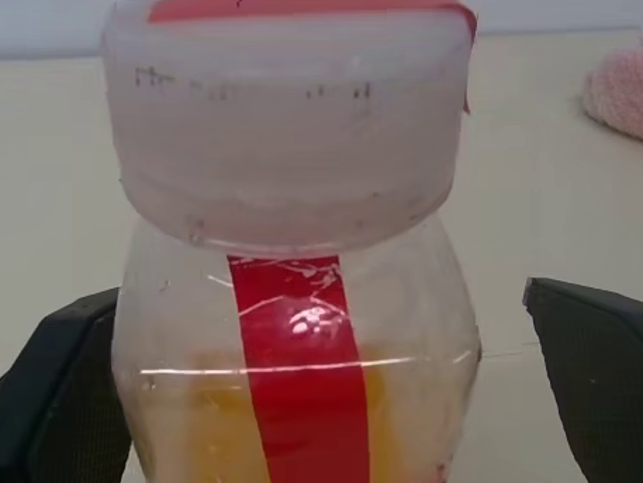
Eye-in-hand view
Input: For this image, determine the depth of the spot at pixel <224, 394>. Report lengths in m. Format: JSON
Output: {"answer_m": 0.062}
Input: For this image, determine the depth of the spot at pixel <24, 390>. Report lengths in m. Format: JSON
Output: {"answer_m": 0.062}
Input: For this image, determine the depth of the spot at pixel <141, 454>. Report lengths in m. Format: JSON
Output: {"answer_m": 0.069}
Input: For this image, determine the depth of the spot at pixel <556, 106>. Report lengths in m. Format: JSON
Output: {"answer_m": 0.418}
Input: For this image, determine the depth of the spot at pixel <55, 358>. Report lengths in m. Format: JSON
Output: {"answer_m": 0.066}
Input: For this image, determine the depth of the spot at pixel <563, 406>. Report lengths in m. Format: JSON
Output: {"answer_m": 0.089}
